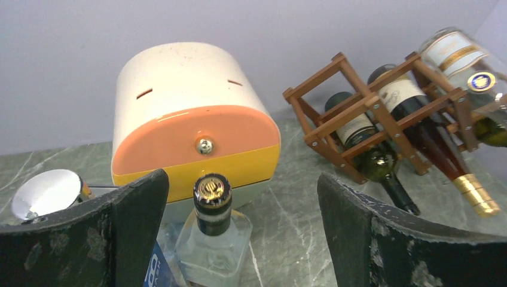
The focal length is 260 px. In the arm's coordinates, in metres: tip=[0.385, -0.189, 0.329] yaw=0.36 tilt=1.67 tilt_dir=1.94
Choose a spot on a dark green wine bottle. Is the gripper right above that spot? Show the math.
Dark green wine bottle: at (378, 165)
Spot straight below the gripper: (231, 262)
Error right in the picture ≈ 0.256 m
Error up in the picture ≈ 0.211 m
Picture right, in the arm's axes = (cos(yaw), sin(yaw)) = (cos(0.36), sin(0.36)) = (0.936, 0.352)
Picture up, in the arm's axes = (-sin(yaw), cos(yaw)) = (-0.352, 0.936)
Move = error right × picture right + error up × picture up = 0.256 × (0.936, 0.352) + 0.211 × (-0.352, 0.936) = (0.165, 0.288) m
New position = tip + move = (0.385, -0.189) + (0.165, 0.288) = (0.550, 0.099) m
Distance to move = √(0.165² + 0.288²) = 0.332 m
Lined up (within 0.02 m)? 0.332 ≥ 0.02, so no
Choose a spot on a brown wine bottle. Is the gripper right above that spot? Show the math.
Brown wine bottle: at (433, 146)
Spot straight below the gripper: (231, 262)
Error right in the picture ≈ 0.331 m
Error up in the picture ≈ 0.215 m
Picture right, in the arm's axes = (cos(yaw), sin(yaw)) = (cos(0.36), sin(0.36)) = (0.936, 0.352)
Picture up, in the arm's axes = (-sin(yaw), cos(yaw)) = (-0.352, 0.936)
Move = error right × picture right + error up × picture up = 0.331 × (0.936, 0.352) + 0.215 × (-0.352, 0.936) = (0.234, 0.318) m
New position = tip + move = (0.385, -0.189) + (0.234, 0.318) = (0.619, 0.129) m
Distance to move = √(0.234² + 0.318²) = 0.395 m
Lined up (within 0.02 m)? 0.395 ≥ 0.02, so no
